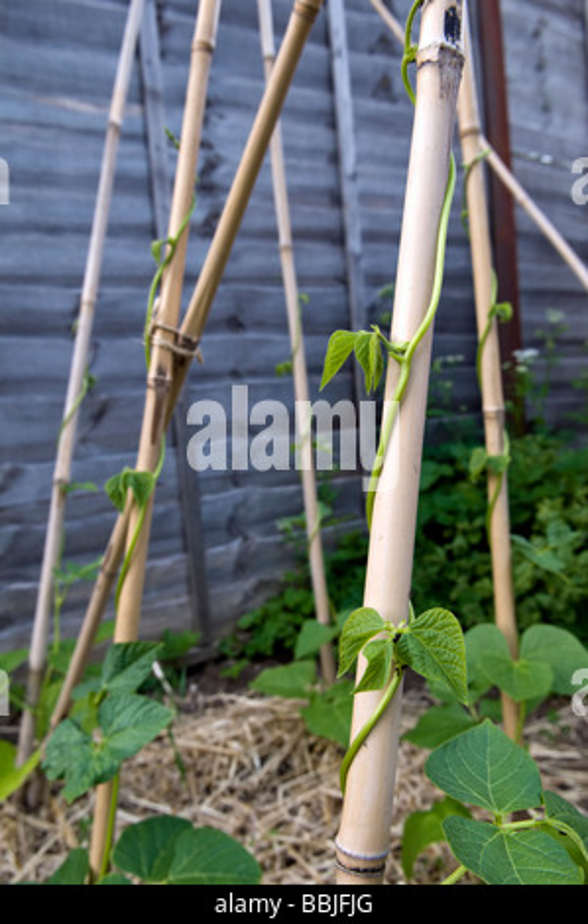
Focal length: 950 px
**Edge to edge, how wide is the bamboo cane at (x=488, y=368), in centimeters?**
about 1.5 cm

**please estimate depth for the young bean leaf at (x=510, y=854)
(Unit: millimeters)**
about 478 mm

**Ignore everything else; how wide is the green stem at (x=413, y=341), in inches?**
about 0.1 in

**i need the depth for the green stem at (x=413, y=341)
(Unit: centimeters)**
about 46.7 cm

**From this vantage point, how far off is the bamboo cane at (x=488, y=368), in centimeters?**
about 83.3 cm

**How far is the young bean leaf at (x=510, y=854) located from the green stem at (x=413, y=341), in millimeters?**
about 261 mm

